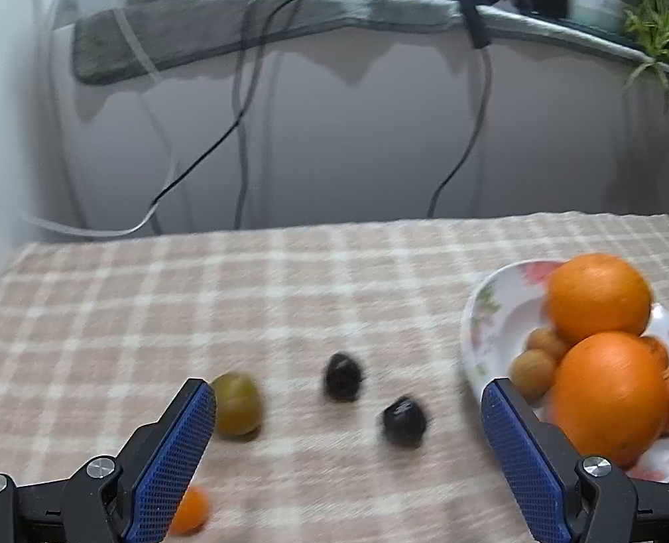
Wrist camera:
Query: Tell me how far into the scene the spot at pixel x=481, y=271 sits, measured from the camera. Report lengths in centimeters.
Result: The camera is 31.0 cm from the spot at pixel x=481, y=271.
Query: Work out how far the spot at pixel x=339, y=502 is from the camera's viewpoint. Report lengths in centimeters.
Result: The camera is 17.2 cm from the spot at pixel x=339, y=502.
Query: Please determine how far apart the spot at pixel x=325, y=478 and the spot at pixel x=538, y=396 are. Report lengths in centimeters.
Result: About 12.4 cm apart.
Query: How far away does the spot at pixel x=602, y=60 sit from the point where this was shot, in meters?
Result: That's 0.414 m.
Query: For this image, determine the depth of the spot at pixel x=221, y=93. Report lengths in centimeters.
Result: Somewhere near 41.0 cm.
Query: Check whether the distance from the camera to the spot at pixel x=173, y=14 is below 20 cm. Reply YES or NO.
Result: NO
